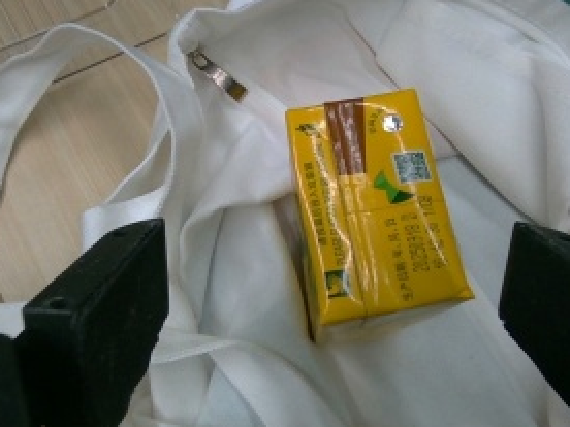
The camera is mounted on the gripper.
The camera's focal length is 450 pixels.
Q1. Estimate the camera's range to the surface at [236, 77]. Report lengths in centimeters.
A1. ~23.3 cm.

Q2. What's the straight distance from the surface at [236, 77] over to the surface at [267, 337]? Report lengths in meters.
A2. ~0.132 m.

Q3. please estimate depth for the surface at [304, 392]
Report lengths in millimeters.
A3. ~167 mm.

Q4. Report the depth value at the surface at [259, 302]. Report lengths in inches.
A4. ~7.7 in.

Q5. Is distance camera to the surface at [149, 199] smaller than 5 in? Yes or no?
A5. No.

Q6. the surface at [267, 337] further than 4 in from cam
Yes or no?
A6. Yes.

